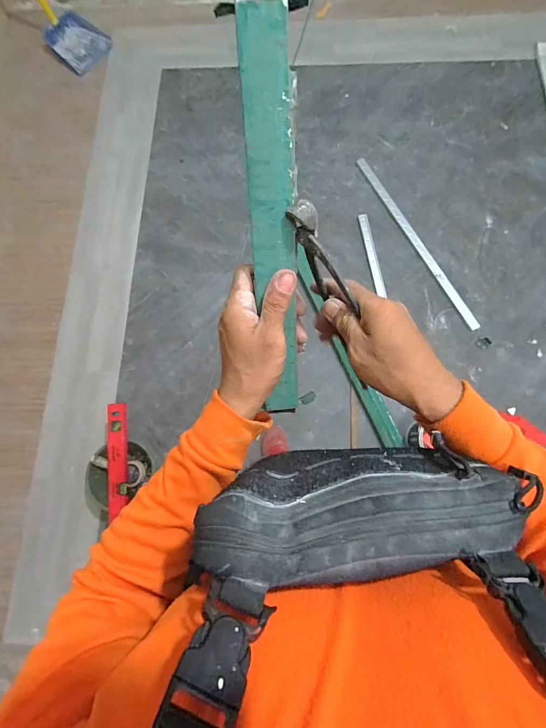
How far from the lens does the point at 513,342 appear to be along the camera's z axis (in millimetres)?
1491

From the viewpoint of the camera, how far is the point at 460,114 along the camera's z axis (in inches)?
72.14

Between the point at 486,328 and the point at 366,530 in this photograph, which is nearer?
the point at 366,530

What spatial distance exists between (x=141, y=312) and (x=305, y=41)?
6.050ft

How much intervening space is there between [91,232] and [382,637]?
2005 millimetres

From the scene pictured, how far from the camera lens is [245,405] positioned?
12.39 inches

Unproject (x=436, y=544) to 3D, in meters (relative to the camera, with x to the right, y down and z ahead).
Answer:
(0.105, 0.116, 0.221)

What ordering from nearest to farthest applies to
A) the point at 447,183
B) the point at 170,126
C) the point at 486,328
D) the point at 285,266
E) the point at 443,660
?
the point at 443,660 < the point at 285,266 < the point at 486,328 < the point at 447,183 < the point at 170,126

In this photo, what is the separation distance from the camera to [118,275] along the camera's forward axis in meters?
1.730

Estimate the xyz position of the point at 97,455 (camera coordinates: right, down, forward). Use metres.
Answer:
(-0.657, 0.344, 1.330)

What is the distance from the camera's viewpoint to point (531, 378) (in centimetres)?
149.4

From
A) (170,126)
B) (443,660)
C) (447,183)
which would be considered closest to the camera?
(443,660)

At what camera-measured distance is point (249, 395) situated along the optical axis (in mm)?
312

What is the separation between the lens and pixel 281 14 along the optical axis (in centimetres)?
24.5

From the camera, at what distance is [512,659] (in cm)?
17.4

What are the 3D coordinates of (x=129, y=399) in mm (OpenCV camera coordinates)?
(-646, 160, 1598)

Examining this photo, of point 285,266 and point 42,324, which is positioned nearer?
point 285,266

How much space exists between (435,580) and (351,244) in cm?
162.2

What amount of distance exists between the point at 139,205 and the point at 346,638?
6.588 ft

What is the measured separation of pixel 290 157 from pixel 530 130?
2309 mm

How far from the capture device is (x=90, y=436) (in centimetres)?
158.2

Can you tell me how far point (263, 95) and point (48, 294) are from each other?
1.823m

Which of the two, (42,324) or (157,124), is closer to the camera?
(42,324)
